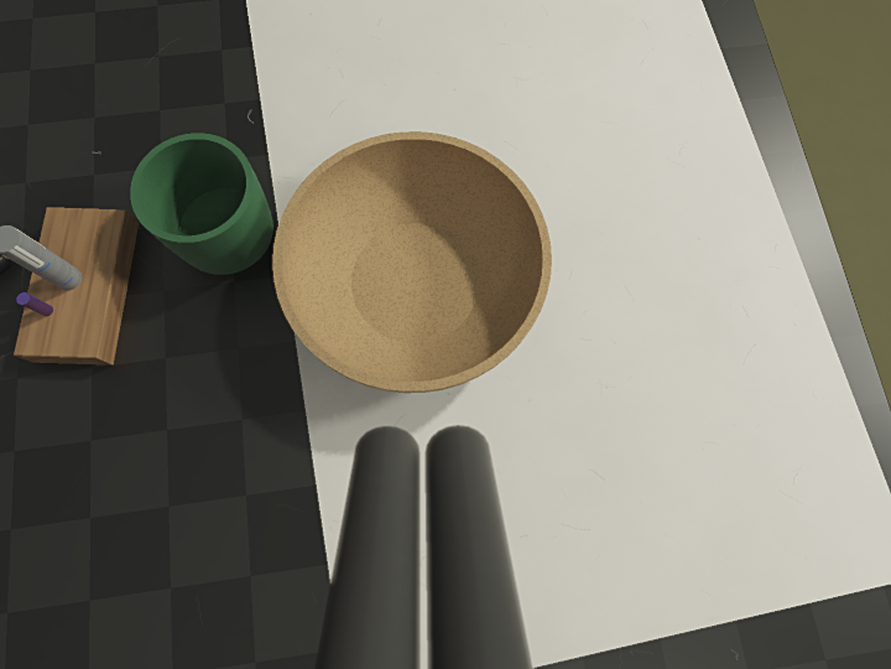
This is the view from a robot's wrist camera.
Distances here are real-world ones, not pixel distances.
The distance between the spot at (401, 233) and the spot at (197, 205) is 112 mm.
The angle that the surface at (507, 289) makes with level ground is 40 degrees.
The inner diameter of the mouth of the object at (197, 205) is 50 mm.
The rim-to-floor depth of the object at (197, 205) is 43 mm.
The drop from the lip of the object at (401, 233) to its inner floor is 37 mm.
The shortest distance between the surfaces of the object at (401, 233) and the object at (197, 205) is 15 mm.
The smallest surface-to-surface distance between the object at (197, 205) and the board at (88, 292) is 20 mm.
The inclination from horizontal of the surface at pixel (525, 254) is 59 degrees.
